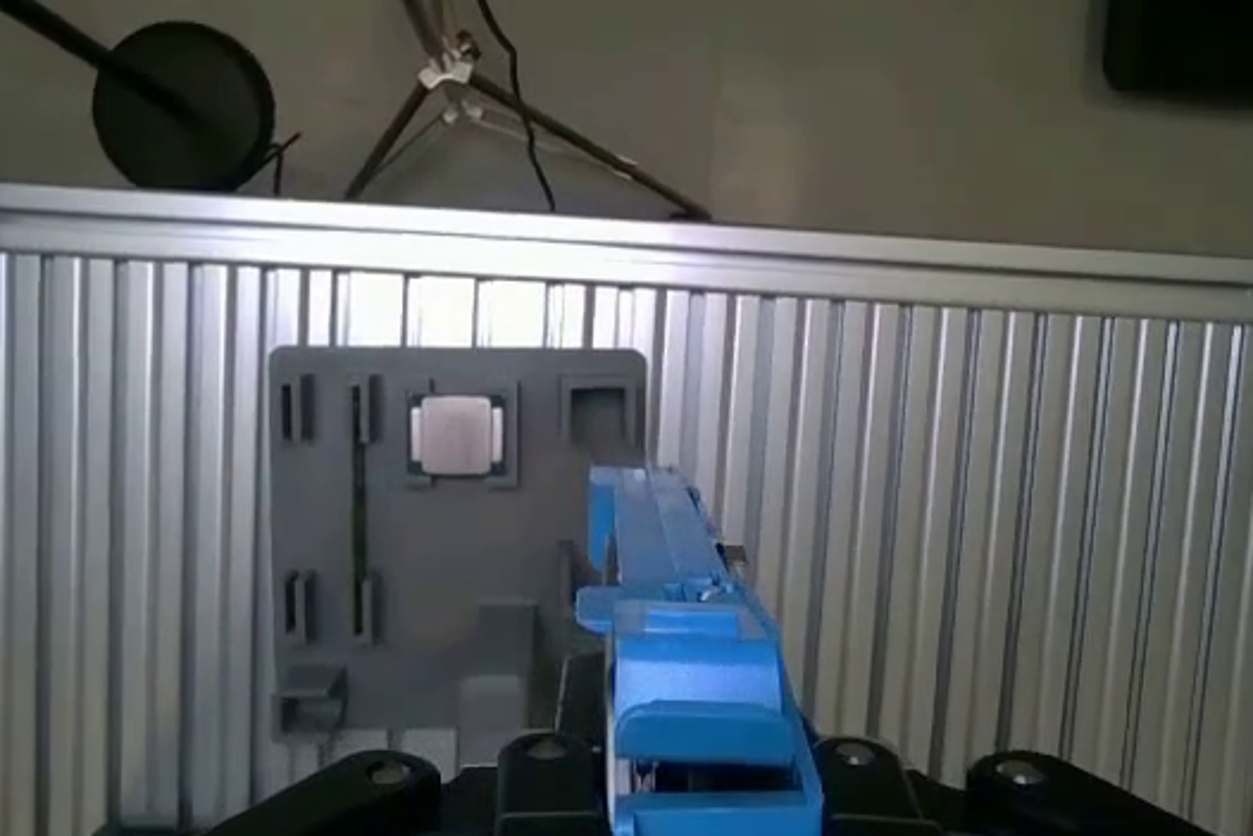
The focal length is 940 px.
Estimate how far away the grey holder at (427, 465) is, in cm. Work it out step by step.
True size ≈ 21.5 cm
Opposite edges: (456, 351), (456, 727)
Size in pixels = 727 - 351 = 376 px
Depth = focal length × true size / size in pixels = 940 × 21.5 / 376 = 53.8 cm
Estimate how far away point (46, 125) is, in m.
1.323
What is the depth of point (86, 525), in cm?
51.9
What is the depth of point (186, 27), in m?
1.280
